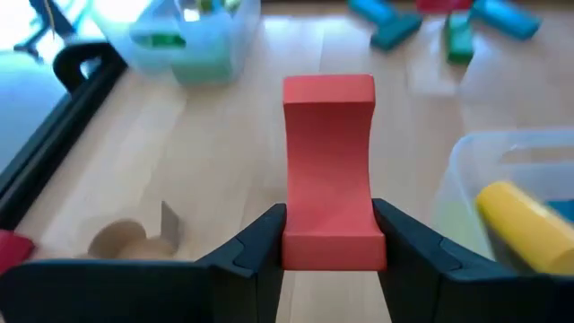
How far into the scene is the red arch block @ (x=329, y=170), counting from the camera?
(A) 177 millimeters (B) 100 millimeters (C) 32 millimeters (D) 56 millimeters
B

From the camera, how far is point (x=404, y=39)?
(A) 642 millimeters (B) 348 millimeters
B

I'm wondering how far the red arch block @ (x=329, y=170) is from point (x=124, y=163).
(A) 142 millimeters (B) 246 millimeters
B

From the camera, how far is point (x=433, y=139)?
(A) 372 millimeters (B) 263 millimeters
B

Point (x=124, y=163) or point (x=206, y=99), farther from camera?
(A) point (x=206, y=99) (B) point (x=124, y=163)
A

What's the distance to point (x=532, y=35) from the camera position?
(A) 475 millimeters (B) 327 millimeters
B

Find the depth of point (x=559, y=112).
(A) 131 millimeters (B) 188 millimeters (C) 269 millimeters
C

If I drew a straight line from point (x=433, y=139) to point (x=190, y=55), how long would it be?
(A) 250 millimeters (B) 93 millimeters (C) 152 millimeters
A

